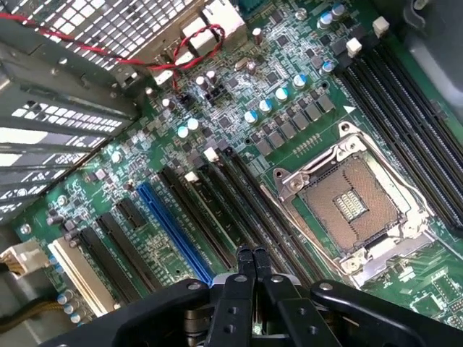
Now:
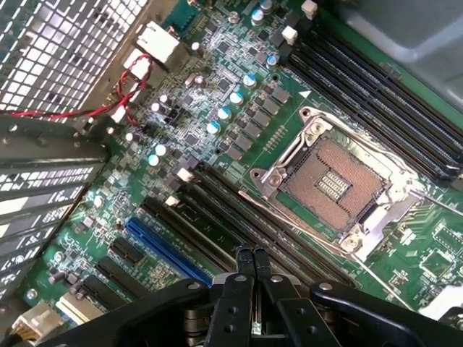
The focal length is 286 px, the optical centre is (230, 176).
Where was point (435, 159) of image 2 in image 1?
[456, 207]
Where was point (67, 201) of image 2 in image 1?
[85, 148]
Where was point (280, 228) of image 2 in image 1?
[287, 232]
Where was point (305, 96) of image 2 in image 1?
[348, 111]
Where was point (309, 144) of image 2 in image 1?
[339, 159]
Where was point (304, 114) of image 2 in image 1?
[343, 129]
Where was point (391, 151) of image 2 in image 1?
[416, 188]
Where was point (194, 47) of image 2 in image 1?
[255, 32]
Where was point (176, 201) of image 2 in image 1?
[195, 178]
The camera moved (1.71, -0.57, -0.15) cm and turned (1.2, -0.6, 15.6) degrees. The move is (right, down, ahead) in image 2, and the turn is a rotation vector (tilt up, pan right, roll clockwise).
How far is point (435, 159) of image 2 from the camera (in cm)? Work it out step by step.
Same point in image 1: (456, 207)
Lens distortion: small
Corrected for the turn = (456, 207) rotated by (-1.2, 0.6, -15.6) degrees = (462, 150)
Disparity in x = 462 - 435 = 27 px
Pixels from centre = 462 - 230 = 232 px
Depth = (focal length · move right - pixels from centre · move ahead) / disparity = (286 · 1.71 - 232 · (-0.15)) / 27 = (489.06 - (-34.8)) / 27 = 523.86 / 27 = 19.4 cm
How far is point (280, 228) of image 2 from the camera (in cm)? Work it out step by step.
Same point in image 1: (287, 232)
Lens distortion: small
Corrected for the turn = (287, 232) rotated by (-1.2, 0.6, -15.6) degrees = (304, 220)
Disparity in x = 304 - 280 = 24 px
Pixels from centre = 304 - 230 = 74 px
Depth = (focal length · move right - pixels from centre · move ahead) / disparity = (286 · 1.71 - 74 · (-0.15)) / 24 = (489.06 - (-11.1)) / 24 = 500.16 / 24 = 20.8 cm
